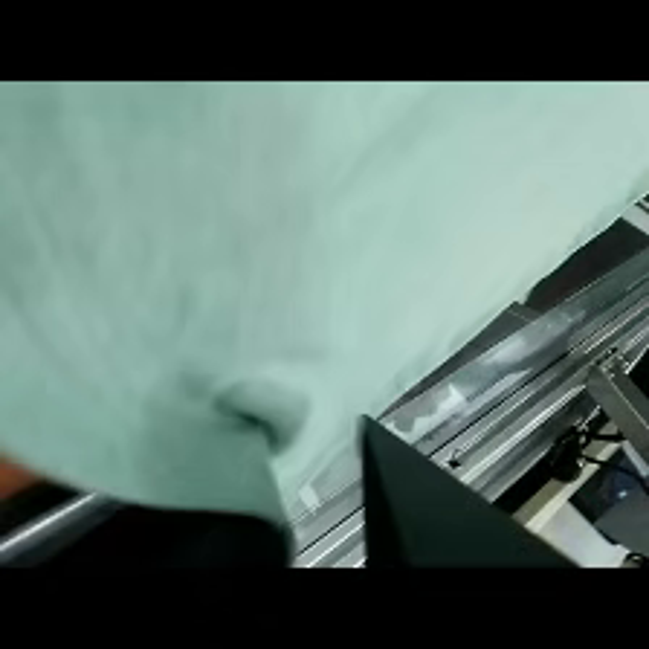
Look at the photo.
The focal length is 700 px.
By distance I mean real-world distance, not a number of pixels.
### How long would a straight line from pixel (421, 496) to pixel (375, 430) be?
2.8 centimeters

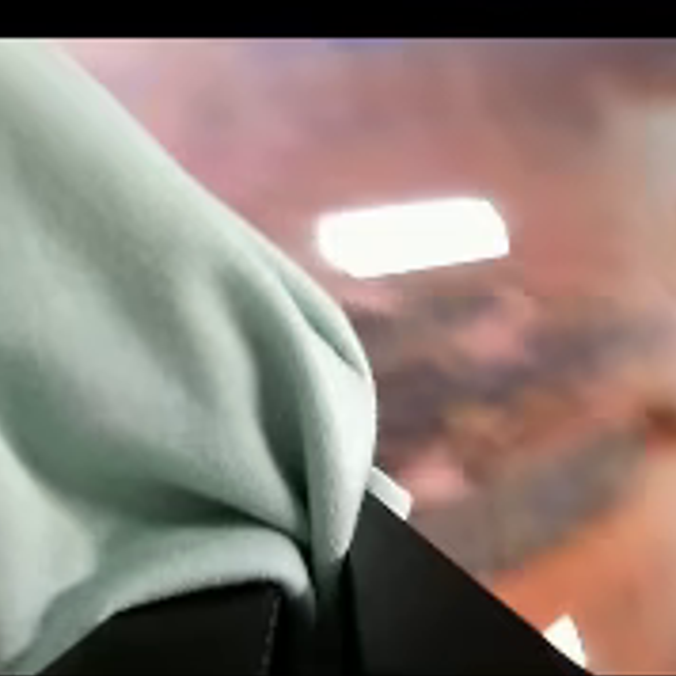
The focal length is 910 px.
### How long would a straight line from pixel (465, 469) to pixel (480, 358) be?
5.9 centimeters

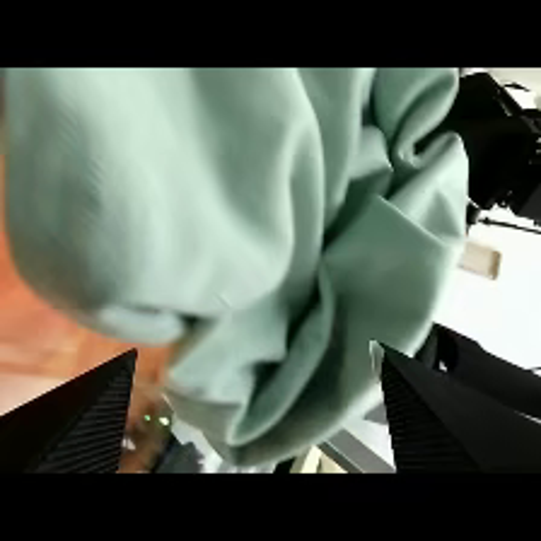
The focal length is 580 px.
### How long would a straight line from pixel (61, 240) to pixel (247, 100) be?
6.8 centimeters

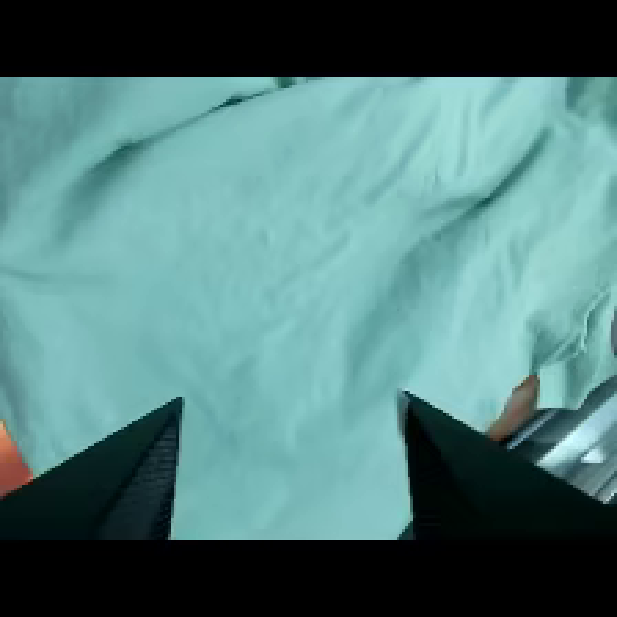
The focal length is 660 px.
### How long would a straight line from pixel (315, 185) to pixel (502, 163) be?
19.1 centimeters

